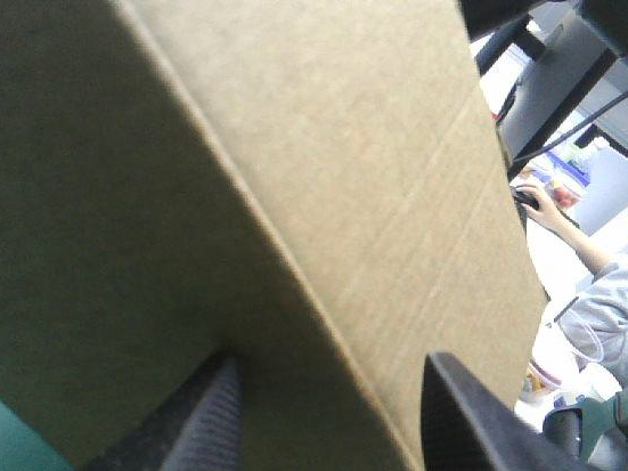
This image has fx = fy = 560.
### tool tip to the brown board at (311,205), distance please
4.0 centimeters.

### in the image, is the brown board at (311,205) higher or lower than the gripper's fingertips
Higher.

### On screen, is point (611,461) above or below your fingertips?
Below.

